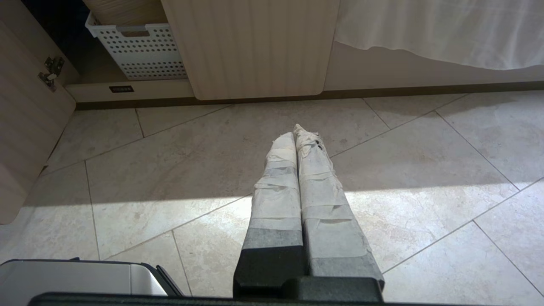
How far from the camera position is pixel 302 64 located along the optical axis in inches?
30.88

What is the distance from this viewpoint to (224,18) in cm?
65.8

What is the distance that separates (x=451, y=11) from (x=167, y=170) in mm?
871

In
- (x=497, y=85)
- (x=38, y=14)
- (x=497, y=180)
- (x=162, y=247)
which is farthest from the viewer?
(x=497, y=85)

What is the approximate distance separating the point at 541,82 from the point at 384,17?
68.3 centimetres

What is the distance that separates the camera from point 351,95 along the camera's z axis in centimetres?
92.5

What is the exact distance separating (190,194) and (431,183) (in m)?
0.683

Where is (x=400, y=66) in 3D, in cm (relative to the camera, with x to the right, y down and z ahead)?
(39.0, -27.1, 81.9)

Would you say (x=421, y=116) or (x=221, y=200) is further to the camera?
(x=421, y=116)

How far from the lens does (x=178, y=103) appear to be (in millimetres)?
937

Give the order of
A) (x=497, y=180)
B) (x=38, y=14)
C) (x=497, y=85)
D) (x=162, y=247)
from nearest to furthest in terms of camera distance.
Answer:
1. (x=162, y=247)
2. (x=497, y=180)
3. (x=38, y=14)
4. (x=497, y=85)

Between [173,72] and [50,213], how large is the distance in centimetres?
53.8

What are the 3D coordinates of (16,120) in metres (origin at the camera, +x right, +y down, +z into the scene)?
(-0.659, -0.090, 0.693)

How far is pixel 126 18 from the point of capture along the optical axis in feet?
2.434

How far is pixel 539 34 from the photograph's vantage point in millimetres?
714

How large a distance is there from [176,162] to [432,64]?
32.83 inches

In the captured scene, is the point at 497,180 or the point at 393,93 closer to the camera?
the point at 497,180

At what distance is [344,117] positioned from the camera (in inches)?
35.36

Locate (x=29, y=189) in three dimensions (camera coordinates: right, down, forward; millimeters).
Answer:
(-664, 94, 734)

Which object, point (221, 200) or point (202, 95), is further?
point (202, 95)

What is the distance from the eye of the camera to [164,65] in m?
0.855

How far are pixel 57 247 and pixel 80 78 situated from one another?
53.8 cm

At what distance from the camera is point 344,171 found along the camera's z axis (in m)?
0.790
